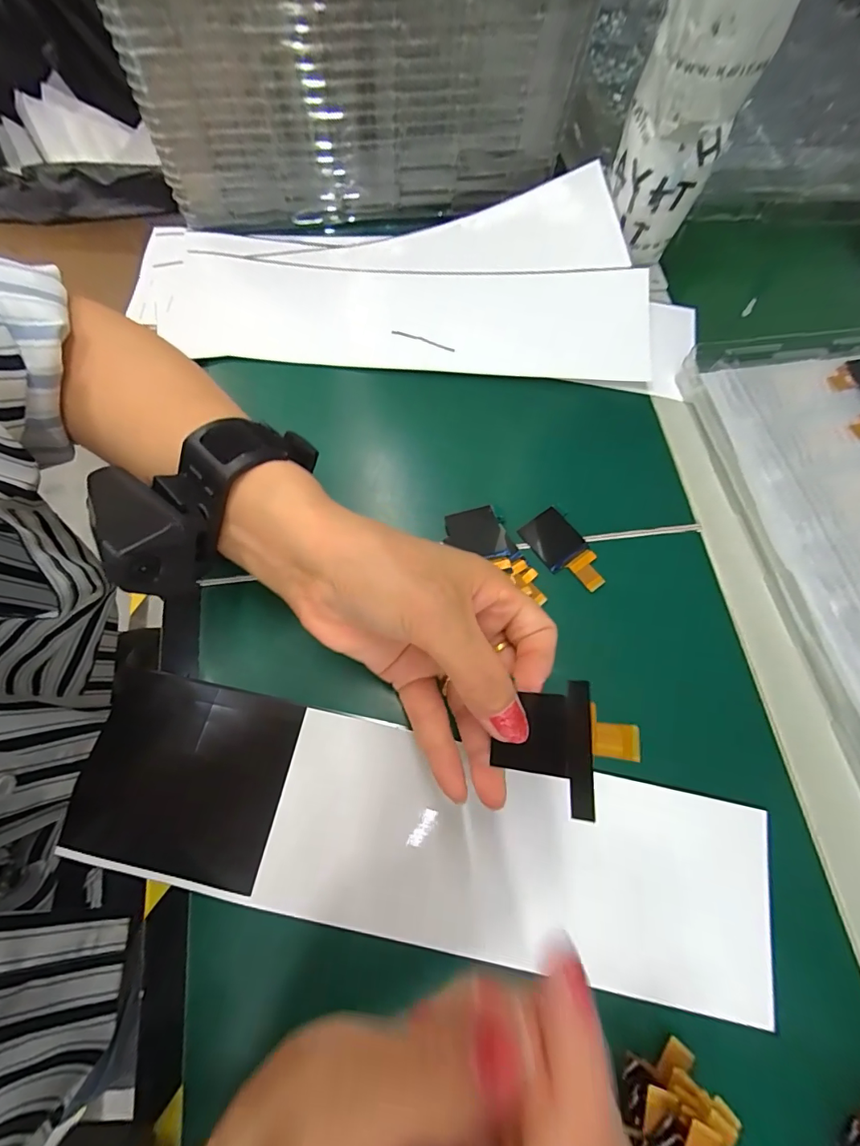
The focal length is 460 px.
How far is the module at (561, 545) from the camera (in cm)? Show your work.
Edge pixels: (534, 517), (597, 590)
Actual span: about 5.4 cm
Span in pixels = sqrt((597 - 534)^2 + (590 - 517)^2) = 96 px
Depth = focal length * actual span / span in pixels = 460 * 5.4 / 96 = 25.9 cm
